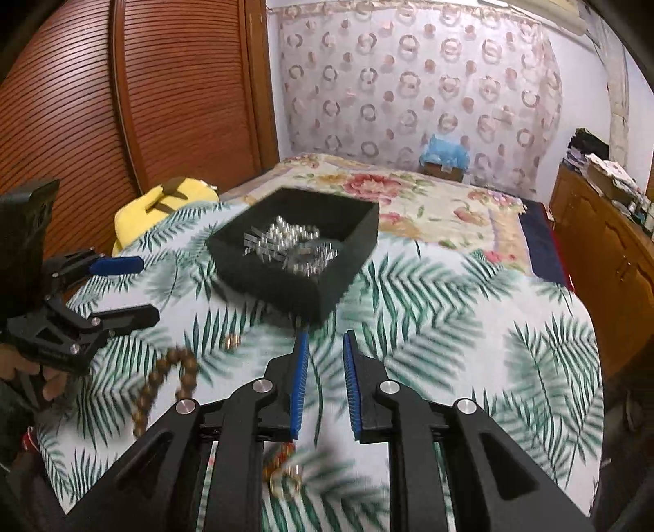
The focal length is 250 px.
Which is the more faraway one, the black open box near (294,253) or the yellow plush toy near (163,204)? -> The yellow plush toy
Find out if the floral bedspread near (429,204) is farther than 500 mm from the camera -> Yes
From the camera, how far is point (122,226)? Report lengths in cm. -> About 49.6 cm
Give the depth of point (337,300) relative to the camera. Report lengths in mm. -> About 221 mm
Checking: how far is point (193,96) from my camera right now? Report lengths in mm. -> About 755 mm
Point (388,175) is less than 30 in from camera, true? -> No
